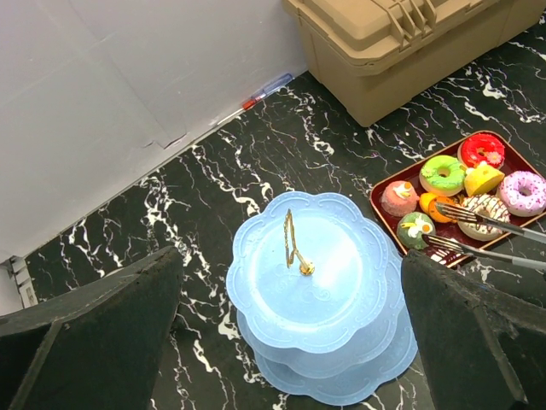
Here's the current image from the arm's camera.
[request] the point at [434, 18] further than 40in from cam
[reply] No
[request] how far is it the point at [434, 18] to the point at [321, 312]
Report lengths in inches. Just the number.
[reply] 16.6
[request] Work out how far the point at [246, 83] is from the camera's viewpoint. Report lengths in inches. Just the number.
[reply] 29.2
[request] How far is the point at [433, 182] from where the picture was taken (inches)? Just the number.
[reply] 21.7
[request] Is the point at [374, 95] or the point at [321, 312] the nearer one?
[reply] point at [321, 312]
[request] how far is the point at [433, 182] from the point at [374, 95] in real life
Report lengths in inches. Just the number.
[reply] 6.6
[request] camera to the point at [476, 192] distance pls
Report lengths in inches. Just the number.
[reply] 20.7
